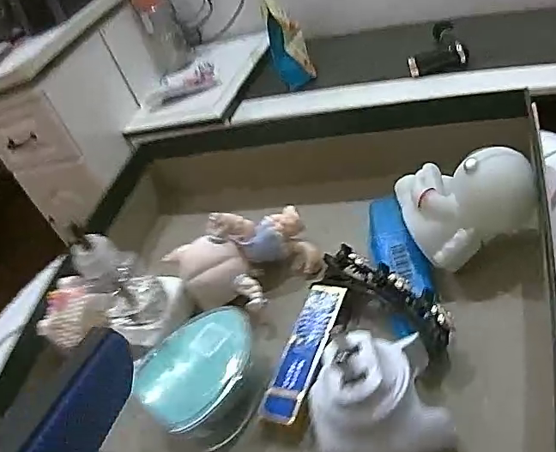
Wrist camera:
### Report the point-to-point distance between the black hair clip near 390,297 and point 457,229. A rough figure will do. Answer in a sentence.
The vector from the black hair clip near 390,297 to point 457,229 has a length of 2 inches.

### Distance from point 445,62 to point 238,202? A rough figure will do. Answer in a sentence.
Taking depth into account, point 238,202 and point 445,62 are 30 inches apart.

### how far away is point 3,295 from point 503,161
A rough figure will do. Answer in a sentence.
The actual distance between point 503,161 and point 3,295 is close to 74 inches.

